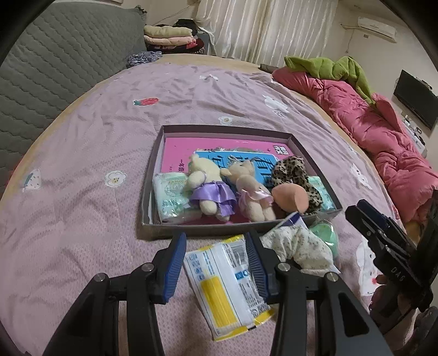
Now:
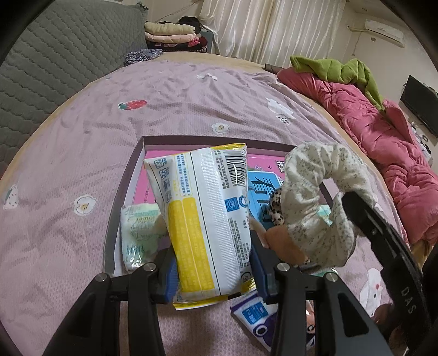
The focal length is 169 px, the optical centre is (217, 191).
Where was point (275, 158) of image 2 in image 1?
[273, 143]
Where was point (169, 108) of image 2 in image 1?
[180, 104]
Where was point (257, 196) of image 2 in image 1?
[260, 170]
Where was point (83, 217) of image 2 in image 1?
[115, 189]
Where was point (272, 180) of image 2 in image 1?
[271, 159]
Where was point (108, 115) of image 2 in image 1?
[125, 110]
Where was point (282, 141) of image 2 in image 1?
[278, 130]
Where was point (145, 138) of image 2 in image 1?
[164, 127]
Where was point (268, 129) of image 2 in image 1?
[266, 121]
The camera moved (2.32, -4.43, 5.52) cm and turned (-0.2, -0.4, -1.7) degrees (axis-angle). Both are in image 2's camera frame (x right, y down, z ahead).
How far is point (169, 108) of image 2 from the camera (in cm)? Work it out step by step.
Match in image 1: (180, 104)
Lens distortion: too large to triangulate
Depth ~ 35.6 cm
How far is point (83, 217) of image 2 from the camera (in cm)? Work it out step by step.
Match in image 1: (115, 189)
Lens distortion: too large to triangulate
Depth ~ 17.0 cm
